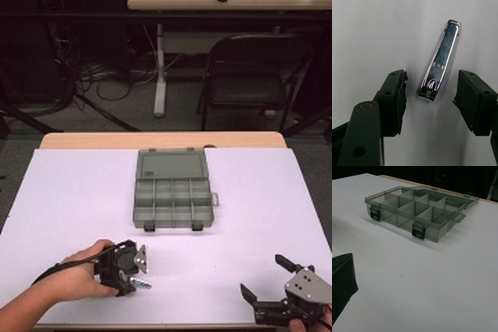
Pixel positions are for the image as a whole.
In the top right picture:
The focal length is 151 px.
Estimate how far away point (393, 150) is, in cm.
11.9
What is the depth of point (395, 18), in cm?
10.5
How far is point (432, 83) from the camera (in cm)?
10.1
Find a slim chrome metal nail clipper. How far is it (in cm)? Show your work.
Location: (439, 62)
Edge pixels: (425, 98), (457, 22)
Size in the image = sqrt((457 - 425)**2 + (98 - 22)**2) = 82 px
Physical size ~ 5.6 cm
Distance = focal length * physical size / size in the image = 151 * 5.6 / 82 = 10.3 cm
